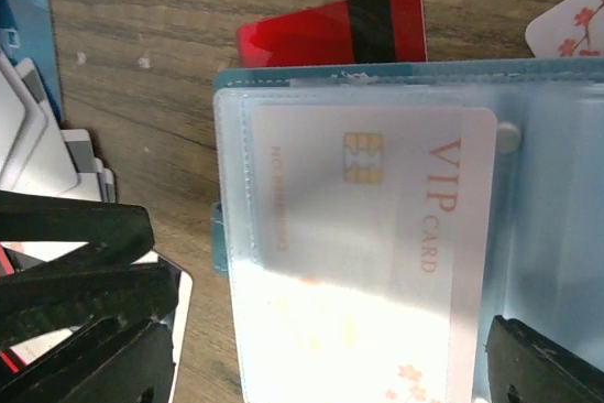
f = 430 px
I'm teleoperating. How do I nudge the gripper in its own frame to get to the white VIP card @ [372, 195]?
Measured from the fingertips in the end effector's frame, the white VIP card @ [372, 195] lies 0.009 m to the right, 0.030 m up and 0.015 m forward.

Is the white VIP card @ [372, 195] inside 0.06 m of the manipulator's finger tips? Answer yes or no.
Yes

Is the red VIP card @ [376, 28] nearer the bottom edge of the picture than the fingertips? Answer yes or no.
No.

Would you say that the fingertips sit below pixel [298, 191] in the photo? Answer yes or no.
Yes.

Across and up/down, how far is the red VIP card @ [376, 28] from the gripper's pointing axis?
In the tool frame, pointing the fingers straight at the red VIP card @ [376, 28] calls for a shift of 0.011 m to the right and 0.063 m up.

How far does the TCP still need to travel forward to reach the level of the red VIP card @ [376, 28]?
That'd be 0.039 m.

